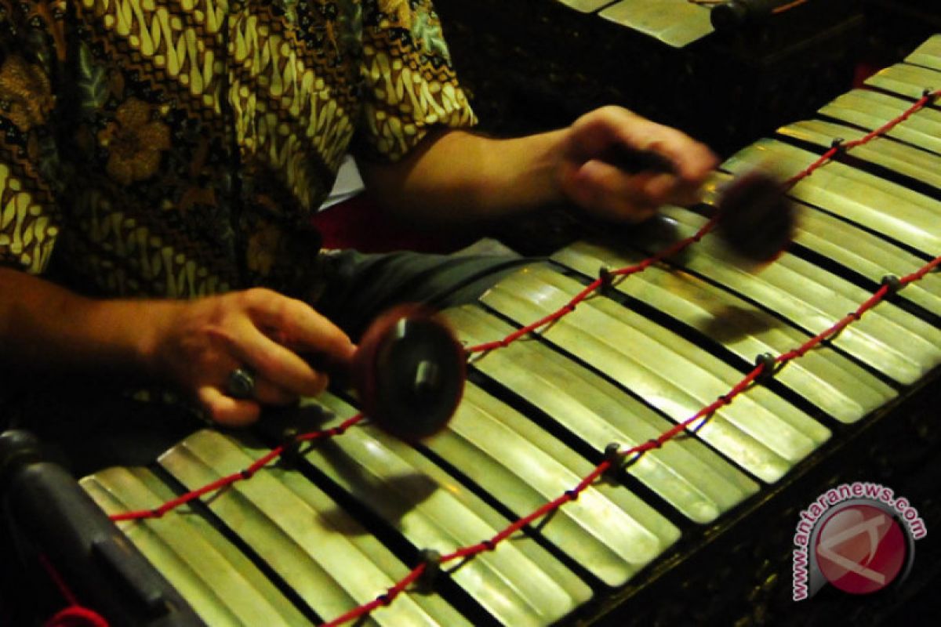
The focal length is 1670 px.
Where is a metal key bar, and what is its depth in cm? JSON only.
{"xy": [742, 331], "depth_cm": 96.0}
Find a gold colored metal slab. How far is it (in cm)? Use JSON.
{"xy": [663, 371], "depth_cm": 93.3}
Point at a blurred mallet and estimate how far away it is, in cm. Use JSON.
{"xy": [735, 205], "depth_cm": 98.7}
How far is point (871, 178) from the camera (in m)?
1.075
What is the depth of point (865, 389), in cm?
92.7
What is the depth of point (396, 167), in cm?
111.8
